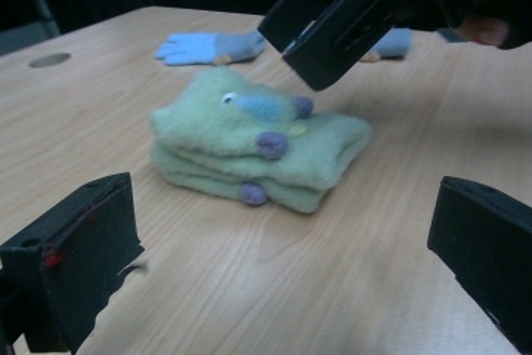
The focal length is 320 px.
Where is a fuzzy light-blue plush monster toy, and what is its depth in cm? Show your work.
Position in the image: (247, 148)
Opposite edges: (156, 109), (340, 178)
Span in the image = √((340 − 156)² + (178 − 109)²) = 197 px
Real span ≈ 10.6 cm
Depth = focal length × real span / span in the image = 320 × 10.6 / 197 = 17.2 cm
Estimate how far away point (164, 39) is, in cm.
42.8
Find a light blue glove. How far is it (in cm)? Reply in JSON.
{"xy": [201, 48], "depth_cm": 35.8}
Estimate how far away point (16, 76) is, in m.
0.370
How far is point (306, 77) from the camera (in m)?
0.135
